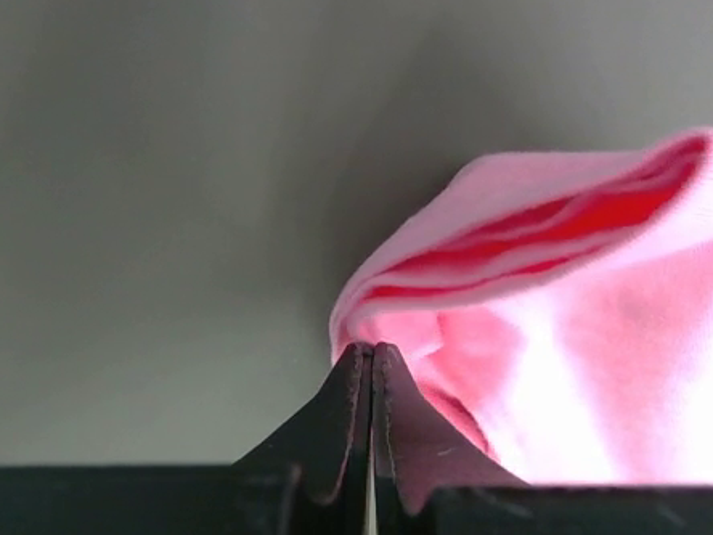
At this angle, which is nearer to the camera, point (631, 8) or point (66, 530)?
point (66, 530)

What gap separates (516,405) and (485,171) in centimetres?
6.8

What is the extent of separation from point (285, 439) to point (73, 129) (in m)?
0.091

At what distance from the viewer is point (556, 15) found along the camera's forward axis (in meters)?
0.175

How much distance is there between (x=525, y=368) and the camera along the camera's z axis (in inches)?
6.90

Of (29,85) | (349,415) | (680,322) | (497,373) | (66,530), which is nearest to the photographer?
(66,530)

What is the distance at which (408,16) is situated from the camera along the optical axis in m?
0.159

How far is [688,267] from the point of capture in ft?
0.472

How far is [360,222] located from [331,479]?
0.107 meters

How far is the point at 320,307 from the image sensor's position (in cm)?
17.5

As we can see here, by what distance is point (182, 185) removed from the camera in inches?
5.95

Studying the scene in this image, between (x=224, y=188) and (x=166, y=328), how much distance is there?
0.039 meters

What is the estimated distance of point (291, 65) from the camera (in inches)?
5.99

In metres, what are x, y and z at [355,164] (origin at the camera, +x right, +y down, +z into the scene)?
(0.000, -0.027, 0.166)

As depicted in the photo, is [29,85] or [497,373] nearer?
[29,85]

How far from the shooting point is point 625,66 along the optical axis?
0.619 feet

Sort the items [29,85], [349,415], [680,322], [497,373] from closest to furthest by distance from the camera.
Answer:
[349,415] → [29,85] → [680,322] → [497,373]

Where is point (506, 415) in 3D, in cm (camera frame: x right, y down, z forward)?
(4.4, 4.3, 18.0)

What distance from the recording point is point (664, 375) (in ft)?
0.538

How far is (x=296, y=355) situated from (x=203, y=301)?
31mm

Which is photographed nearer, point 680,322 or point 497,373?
point 680,322

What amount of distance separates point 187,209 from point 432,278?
0.062 metres

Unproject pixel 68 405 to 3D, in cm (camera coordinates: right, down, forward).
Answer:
(-7.2, 3.5, 15.7)
